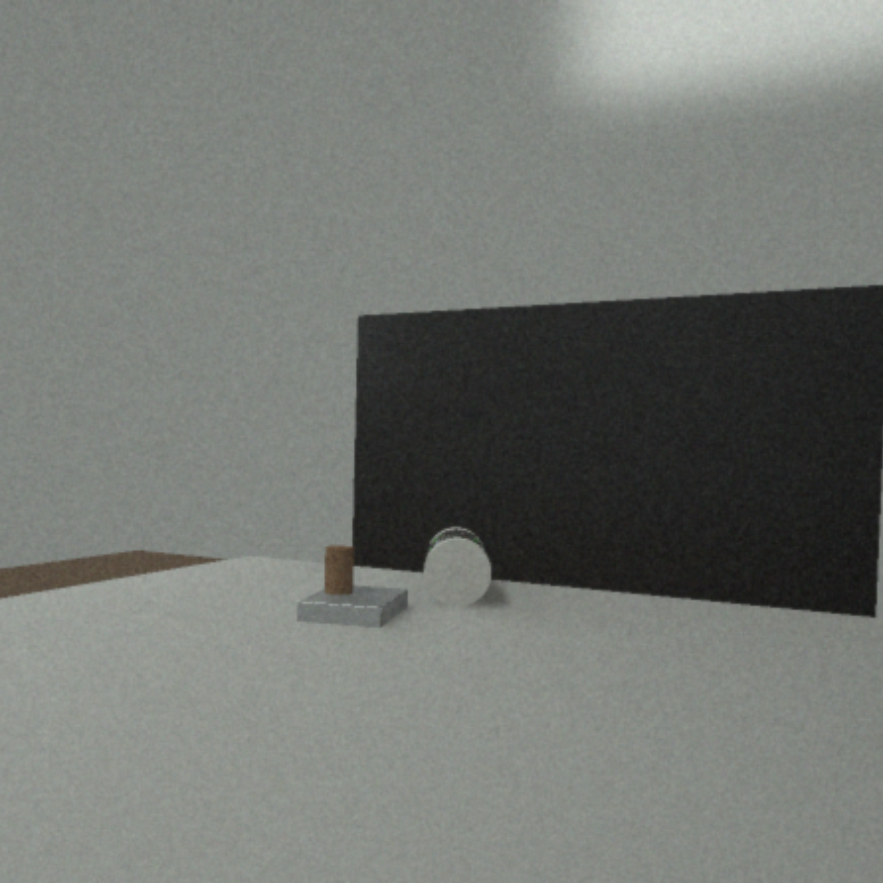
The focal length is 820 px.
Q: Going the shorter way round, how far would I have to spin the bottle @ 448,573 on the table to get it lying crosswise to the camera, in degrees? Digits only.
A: 90
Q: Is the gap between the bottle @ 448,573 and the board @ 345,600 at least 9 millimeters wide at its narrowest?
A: yes
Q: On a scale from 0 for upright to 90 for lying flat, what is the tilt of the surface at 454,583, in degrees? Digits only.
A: 0
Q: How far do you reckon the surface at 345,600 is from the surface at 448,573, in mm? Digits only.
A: 110
